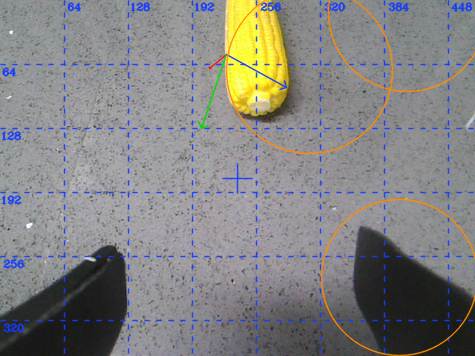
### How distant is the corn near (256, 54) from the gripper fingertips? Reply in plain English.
Close to 21.1 centimeters.

